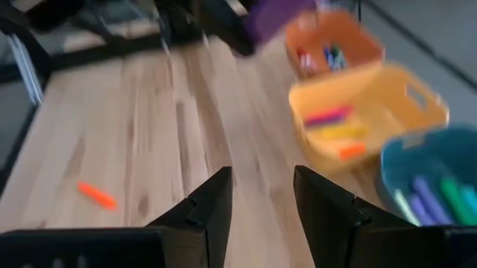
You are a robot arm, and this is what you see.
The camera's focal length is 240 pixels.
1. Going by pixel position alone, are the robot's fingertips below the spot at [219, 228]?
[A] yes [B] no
B
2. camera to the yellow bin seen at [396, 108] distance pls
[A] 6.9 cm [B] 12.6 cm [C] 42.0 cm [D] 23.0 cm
C
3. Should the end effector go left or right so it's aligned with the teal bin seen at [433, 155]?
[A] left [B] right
B
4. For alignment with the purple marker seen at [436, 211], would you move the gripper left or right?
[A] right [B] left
A
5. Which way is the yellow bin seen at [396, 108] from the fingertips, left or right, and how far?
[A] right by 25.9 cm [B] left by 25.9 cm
A
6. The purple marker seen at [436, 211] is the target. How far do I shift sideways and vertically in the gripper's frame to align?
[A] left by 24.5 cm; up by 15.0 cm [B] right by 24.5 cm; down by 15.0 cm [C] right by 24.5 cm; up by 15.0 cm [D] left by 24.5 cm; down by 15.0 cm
B
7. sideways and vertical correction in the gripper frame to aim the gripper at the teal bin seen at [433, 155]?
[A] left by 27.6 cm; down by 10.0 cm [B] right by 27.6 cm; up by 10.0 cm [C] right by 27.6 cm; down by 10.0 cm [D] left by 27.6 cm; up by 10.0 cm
C
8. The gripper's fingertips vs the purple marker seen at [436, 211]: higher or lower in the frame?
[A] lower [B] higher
B
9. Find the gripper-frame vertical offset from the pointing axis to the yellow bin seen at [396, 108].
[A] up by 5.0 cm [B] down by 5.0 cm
B
